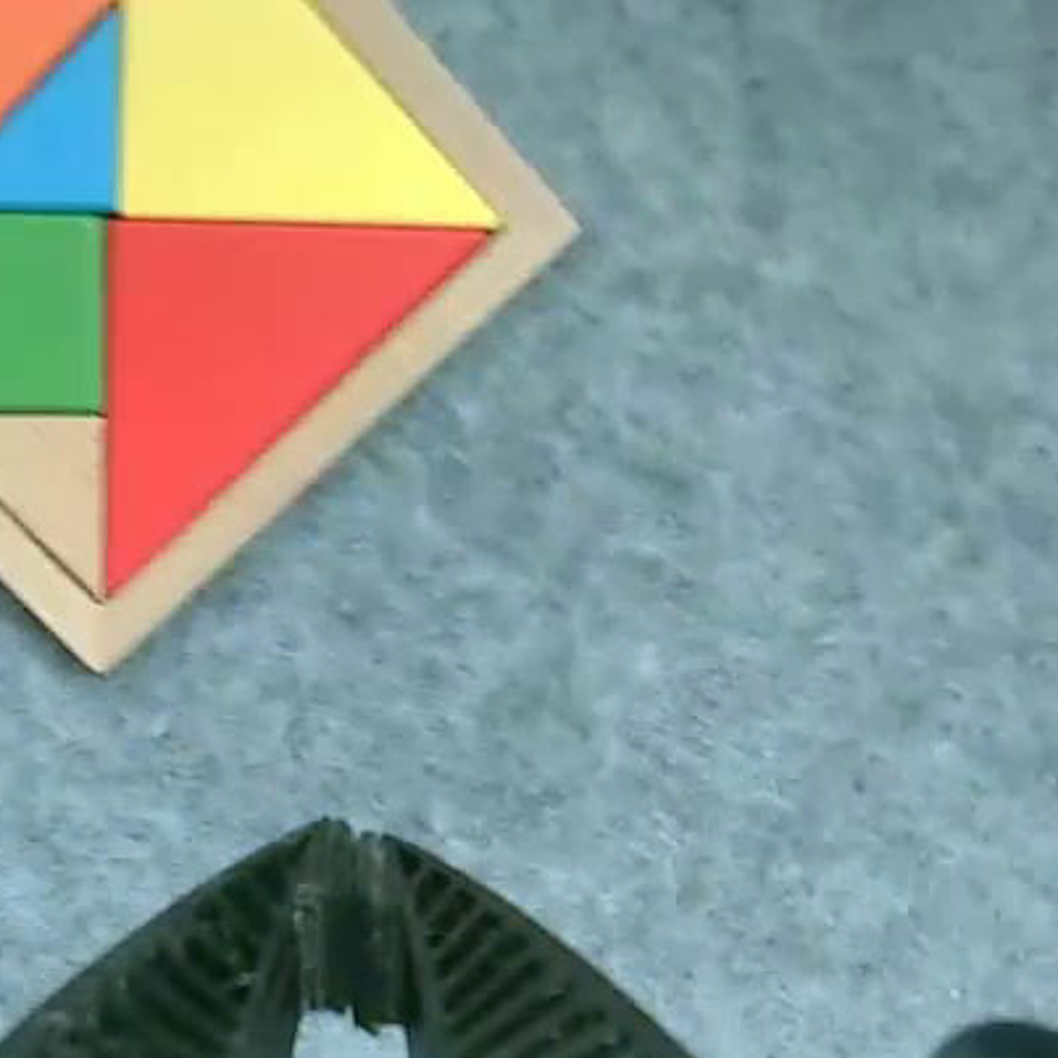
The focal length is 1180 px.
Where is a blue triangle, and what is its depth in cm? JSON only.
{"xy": [48, 159], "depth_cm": 21.0}
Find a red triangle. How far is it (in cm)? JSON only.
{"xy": [240, 322], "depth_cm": 21.4}
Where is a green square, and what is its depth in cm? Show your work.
Pixel: (1, 288)
Edge pixels: (2, 413), (5, 215)
Size in pixels = sqrt((5 - 2)^2 + (413 - 215)^2) = 198 px
True size ≈ 3.4 cm
Distance from the camera = focal length * true size / size in pixels = 1180 * 3.4 / 198 = 20.3 cm
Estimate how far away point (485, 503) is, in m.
0.229
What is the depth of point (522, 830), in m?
0.237
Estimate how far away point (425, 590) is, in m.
0.231
